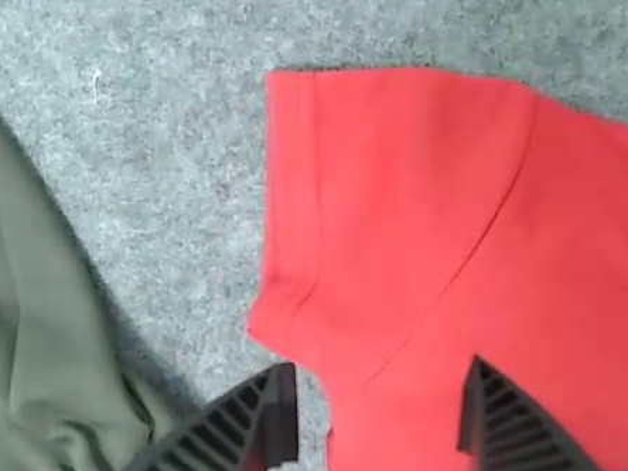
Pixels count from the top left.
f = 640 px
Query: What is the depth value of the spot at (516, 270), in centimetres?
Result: roughly 22.6 centimetres
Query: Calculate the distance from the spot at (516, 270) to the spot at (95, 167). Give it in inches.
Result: roughly 6.4 inches
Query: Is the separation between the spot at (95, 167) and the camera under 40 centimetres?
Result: yes
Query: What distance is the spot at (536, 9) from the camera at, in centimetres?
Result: roughly 23.7 centimetres
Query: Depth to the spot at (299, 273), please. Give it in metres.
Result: roughly 0.241 metres
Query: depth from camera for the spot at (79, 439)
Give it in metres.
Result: roughly 0.239 metres
